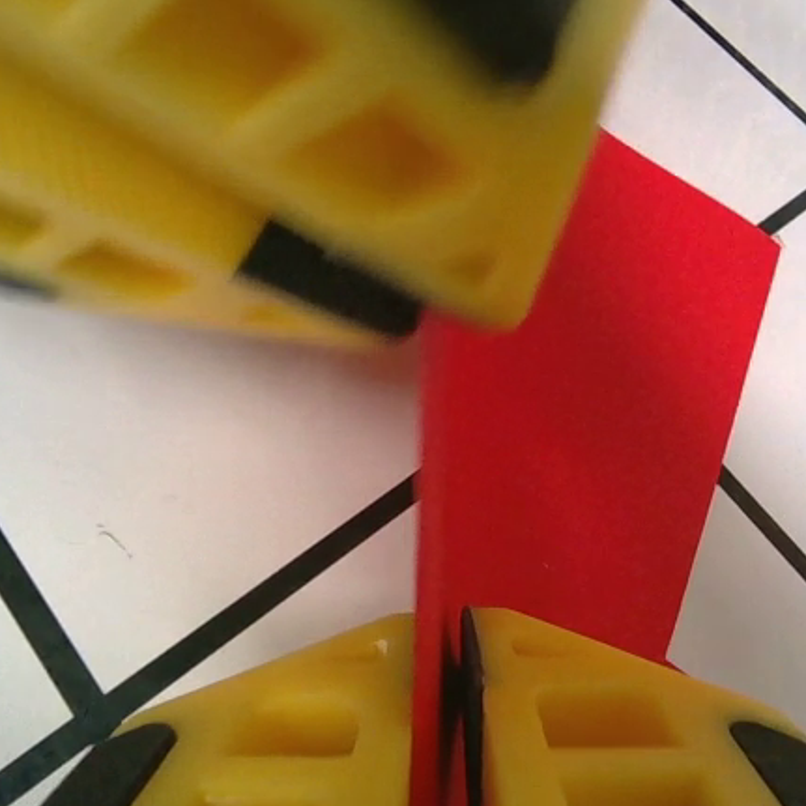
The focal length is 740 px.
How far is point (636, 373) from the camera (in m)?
0.134
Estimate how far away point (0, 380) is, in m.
0.108
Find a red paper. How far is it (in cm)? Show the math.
Pixel: (578, 427)
Edge pixels: (423, 453), (699, 527)
Size in pixels = √((699 - 423)² + (527 - 453)²) = 286 px
Actual size ≈ 4.9 cm
Distance from the camera = focal length · actual size / size in pixels = 740 · 4.9 / 286 = 12.7 cm
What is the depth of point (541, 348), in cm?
13.1
